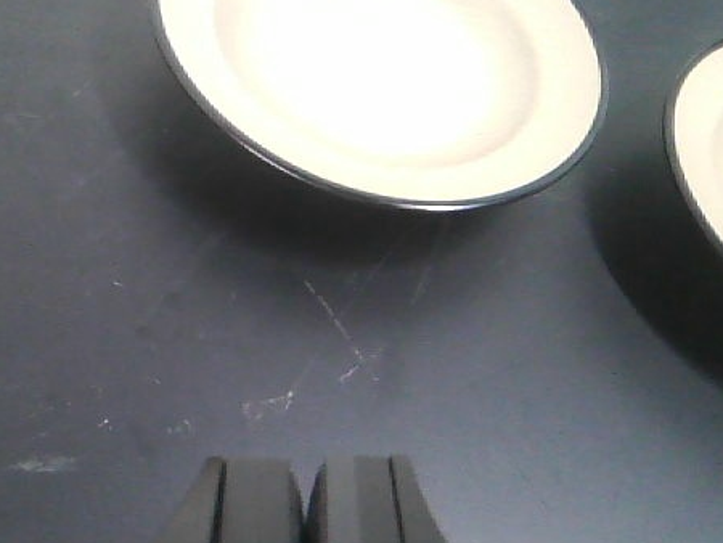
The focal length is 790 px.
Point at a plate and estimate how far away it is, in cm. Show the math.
Position in the image: (397, 82)
Opposite edges: (183, 85), (603, 85)
Size in the image = 603 - 183 = 420 px
True size: about 20.3 cm
Distance from the camera = focal length * true size / size in the image = 790 * 20.3 / 420 = 38.2 cm
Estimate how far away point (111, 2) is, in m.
0.433
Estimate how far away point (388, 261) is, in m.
0.377
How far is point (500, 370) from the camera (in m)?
0.358
